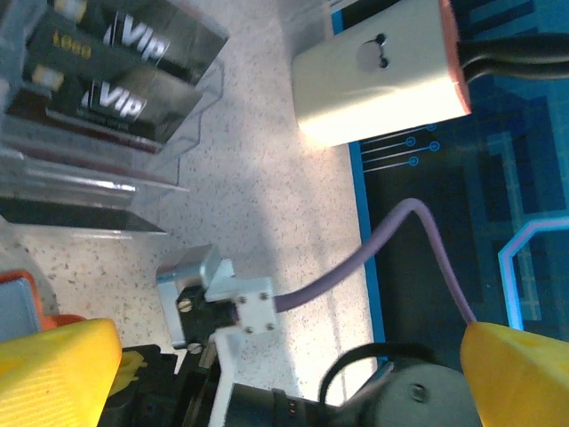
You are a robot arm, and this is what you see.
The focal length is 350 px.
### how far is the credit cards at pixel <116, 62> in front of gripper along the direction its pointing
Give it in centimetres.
Roughly 11.7 cm ahead of the tips.

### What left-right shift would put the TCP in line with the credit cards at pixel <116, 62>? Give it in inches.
Just about 3.4 in to the left.

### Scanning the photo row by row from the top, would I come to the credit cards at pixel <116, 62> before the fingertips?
Yes.

